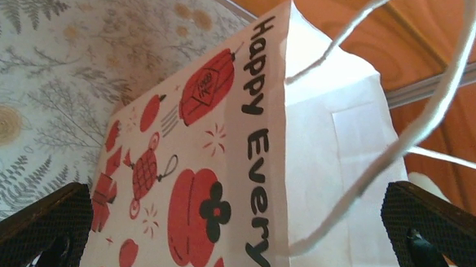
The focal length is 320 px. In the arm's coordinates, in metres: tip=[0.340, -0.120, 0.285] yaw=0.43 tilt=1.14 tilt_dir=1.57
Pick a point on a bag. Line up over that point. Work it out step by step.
Bag: at (225, 166)
Where the gripper would land: (26, 241)
Error right in the picture ≈ 0.044 m
Error up in the picture ≈ 0.029 m
Picture right, in the arm's axes = (cos(yaw), sin(yaw)) = (cos(0.43), sin(0.43)) = (0.909, 0.417)
Picture up, in the arm's axes = (-sin(yaw), cos(yaw)) = (-0.417, 0.909)
Move = error right × picture right + error up × picture up = 0.044 × (0.909, 0.417) + 0.029 × (-0.417, 0.909) = (0.028, 0.045) m
New position = tip + move = (0.340, -0.120) + (0.028, 0.045) = (0.368, -0.075) m
Length of the move = √(0.028² + 0.045²) = 0.053 m
Lined up before the move (within 0.02 m)? 0.053 ≥ 0.02, so no
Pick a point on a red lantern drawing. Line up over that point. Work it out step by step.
Red lantern drawing: at (145, 176)
Where the gripper would land: (26, 241)
Error right in the picture ≈ 0.045 m
Error up in the picture ≈ 0.042 m
Picture right, in the arm's axes = (cos(yaw), sin(yaw)) = (cos(0.43), sin(0.43)) = (0.909, 0.417)
Picture up, in the arm's axes = (-sin(yaw), cos(yaw)) = (-0.417, 0.909)
Move = error right × picture right + error up × picture up = 0.045 × (0.909, 0.417) + 0.042 × (-0.417, 0.909) = (0.023, 0.057) m
New position = tip + move = (0.340, -0.120) + (0.023, 0.057) = (0.363, -0.063) m
Length of the move = √(0.023² + 0.057²) = 0.061 m
Lined up before the move (within 0.02 m)? 0.061 ≥ 0.02, so no
